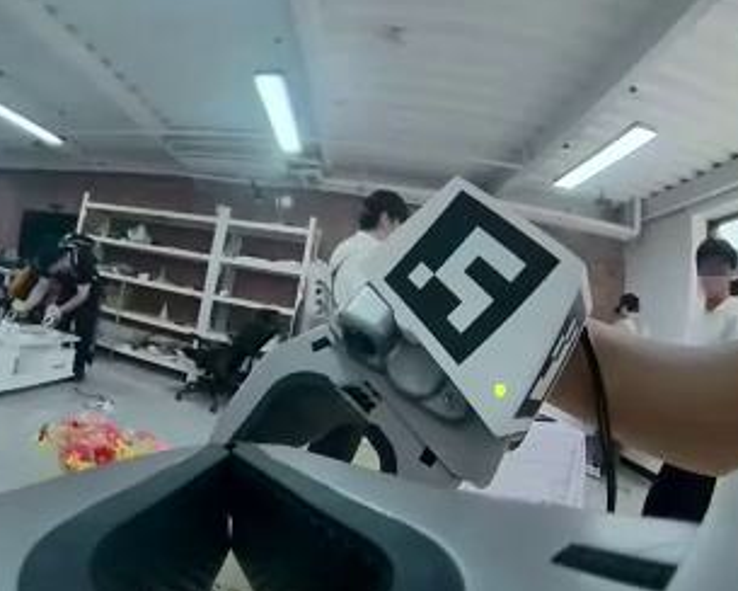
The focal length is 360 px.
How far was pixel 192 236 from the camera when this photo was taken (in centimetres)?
416.3

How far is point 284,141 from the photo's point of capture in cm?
311.0

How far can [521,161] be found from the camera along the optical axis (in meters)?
3.71

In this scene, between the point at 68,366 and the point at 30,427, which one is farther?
the point at 68,366

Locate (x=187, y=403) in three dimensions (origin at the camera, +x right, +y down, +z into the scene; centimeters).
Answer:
(-163.5, 106.2, 310.7)

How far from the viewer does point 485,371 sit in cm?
14.7

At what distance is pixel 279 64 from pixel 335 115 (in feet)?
2.87

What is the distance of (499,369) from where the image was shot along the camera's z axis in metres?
0.14

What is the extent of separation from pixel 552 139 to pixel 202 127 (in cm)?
359.0

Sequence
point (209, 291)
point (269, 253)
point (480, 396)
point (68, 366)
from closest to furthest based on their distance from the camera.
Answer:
point (480, 396) → point (68, 366) → point (209, 291) → point (269, 253)

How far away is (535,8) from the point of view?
1.88 metres

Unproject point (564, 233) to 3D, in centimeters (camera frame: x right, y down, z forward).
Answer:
(248.3, -71.9, 469.7)

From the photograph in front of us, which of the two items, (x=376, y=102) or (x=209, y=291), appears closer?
(x=376, y=102)

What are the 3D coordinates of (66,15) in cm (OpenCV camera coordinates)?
(-206.8, -215.3, 164.3)

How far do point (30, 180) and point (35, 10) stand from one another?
3.51m

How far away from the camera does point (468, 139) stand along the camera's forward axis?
362.0 cm

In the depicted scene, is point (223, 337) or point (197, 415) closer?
point (197, 415)

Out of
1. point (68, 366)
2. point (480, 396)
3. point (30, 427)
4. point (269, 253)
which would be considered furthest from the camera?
point (269, 253)

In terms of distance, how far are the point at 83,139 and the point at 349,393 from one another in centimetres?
538.9

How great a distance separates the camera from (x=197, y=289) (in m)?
4.06

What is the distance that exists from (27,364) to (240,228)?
2803 mm

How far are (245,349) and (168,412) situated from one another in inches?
34.69

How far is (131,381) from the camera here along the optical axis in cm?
311.6
